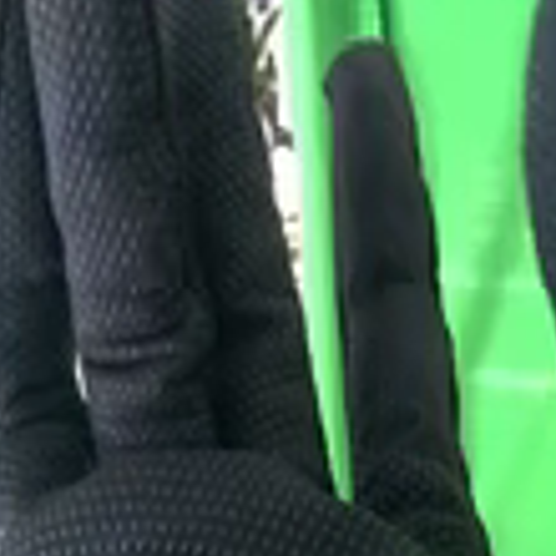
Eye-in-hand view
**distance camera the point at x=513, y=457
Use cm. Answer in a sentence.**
The depth of the point at x=513, y=457 is 136.8cm.

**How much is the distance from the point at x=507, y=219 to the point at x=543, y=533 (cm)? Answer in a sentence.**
Measured in 3D, the distance from the point at x=507, y=219 to the point at x=543, y=533 is 39.7cm.

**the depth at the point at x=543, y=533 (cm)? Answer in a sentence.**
In this image, the depth of the point at x=543, y=533 is roughly 134.0cm.

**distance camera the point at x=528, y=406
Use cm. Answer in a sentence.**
Along the camera's viewing axis, the point at x=528, y=406 is 134.2cm out.

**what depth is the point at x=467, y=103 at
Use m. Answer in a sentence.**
The camera is separated from the point at x=467, y=103 by 1.346m.

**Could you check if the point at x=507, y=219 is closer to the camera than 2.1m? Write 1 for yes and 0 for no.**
1

